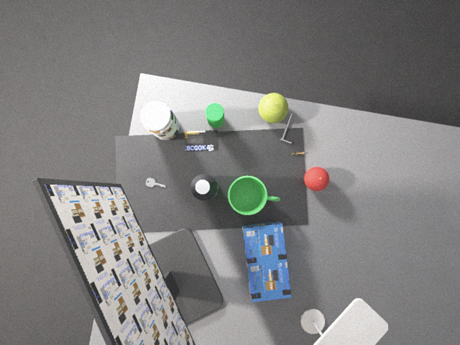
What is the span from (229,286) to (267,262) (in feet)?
0.43

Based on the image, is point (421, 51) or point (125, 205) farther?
point (421, 51)

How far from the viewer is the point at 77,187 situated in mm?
509

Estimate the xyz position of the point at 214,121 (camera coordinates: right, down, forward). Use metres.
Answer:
(-0.037, -0.121, 0.789)

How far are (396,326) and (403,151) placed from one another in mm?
450

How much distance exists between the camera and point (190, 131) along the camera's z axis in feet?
2.83

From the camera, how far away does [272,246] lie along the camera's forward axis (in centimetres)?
78.6

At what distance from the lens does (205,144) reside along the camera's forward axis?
86.2 centimetres

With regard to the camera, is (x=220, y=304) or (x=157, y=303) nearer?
(x=157, y=303)

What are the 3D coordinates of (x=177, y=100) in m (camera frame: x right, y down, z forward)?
(-0.139, -0.190, 0.871)

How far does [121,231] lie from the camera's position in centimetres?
60.6

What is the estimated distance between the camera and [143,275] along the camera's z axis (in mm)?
606

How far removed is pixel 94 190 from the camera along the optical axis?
0.57 metres

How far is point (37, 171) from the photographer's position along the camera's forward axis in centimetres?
161.4

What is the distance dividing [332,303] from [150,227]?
0.50 metres

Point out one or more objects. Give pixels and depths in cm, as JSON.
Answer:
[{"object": "cylinder", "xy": [215, 115], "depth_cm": 78.1}, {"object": "card", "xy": [201, 140], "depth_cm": 86.3}]

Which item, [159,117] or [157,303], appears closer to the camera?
[157,303]

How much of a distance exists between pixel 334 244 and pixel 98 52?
1.45 metres
